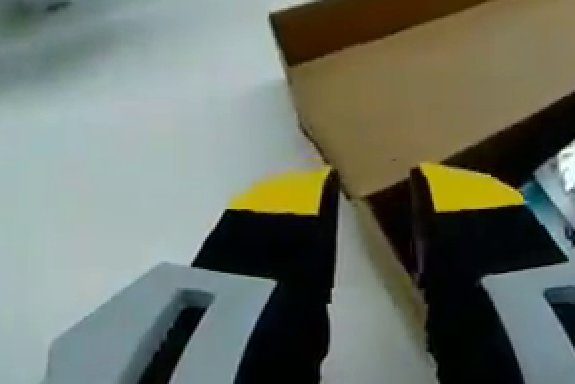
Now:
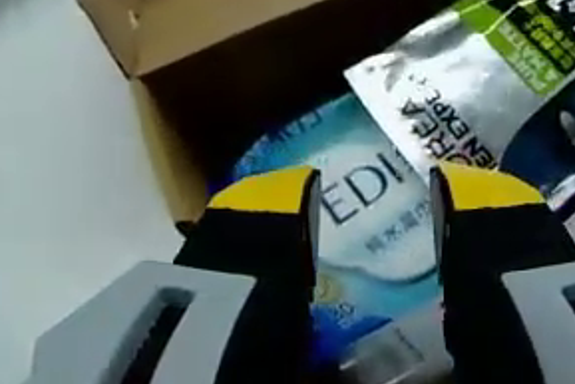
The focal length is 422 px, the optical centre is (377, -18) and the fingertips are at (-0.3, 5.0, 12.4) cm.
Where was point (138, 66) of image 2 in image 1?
[356, 186]
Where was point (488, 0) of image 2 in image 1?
out of view
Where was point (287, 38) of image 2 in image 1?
[486, 135]
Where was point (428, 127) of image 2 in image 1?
out of view
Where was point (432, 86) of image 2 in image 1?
out of view
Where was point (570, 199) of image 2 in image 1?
out of view
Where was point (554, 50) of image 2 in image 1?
out of view
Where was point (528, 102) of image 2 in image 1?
out of view
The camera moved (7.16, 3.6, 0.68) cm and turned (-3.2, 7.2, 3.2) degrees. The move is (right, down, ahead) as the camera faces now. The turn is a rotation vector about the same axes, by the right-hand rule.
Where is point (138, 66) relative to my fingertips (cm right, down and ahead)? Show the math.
In image 1: (356, 186)
Lens distortion: too large to triangulate
Depth by eye ≈ 14.7 cm
Right of the camera ≈ -9.6 cm
Down from the camera ≈ 3.4 cm
Offset = (right, down, depth) − fingertips = (-9.6, 3.4, 14.7) − (-0.3, 5.0, 12.4) = (-9.3, -1.6, 2.3) cm
Would closing now pinch that exact spot? no
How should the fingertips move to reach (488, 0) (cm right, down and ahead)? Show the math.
In image 1: out of view, so can't triangulate
Depth by eye ≈ 21.2 cm
Right of the camera ≈ 5.7 cm
Down from the camera ≈ 1.0 cm
Offset = (right, down, depth) − fingertips = (5.7, 1.0, 21.2) − (-0.3, 5.0, 12.4) = (6.0, -4.0, 8.8) cm
Would closing now pinch that exact spot? no
